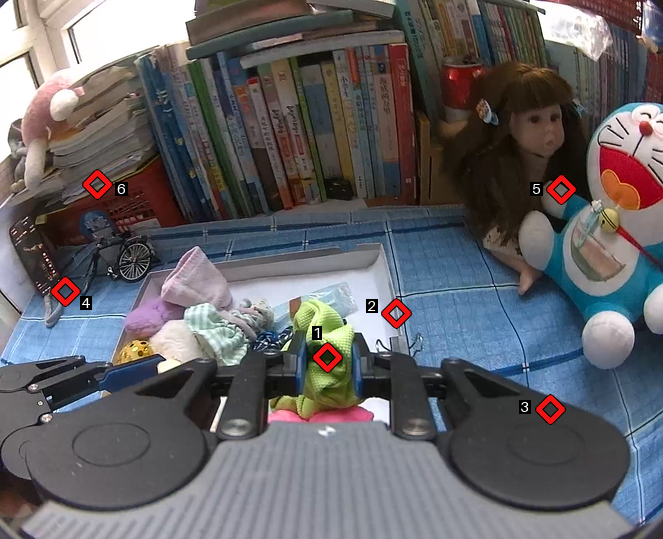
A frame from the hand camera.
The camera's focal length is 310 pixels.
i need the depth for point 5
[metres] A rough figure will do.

About 0.27 m

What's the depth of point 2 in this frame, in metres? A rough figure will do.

About 0.27 m

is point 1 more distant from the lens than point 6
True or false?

False

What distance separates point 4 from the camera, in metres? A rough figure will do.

About 0.42 m

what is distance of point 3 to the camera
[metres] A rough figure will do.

About 0.05 m

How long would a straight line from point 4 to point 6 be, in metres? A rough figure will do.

About 0.23 m

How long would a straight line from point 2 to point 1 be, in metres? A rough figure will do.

About 0.15 m

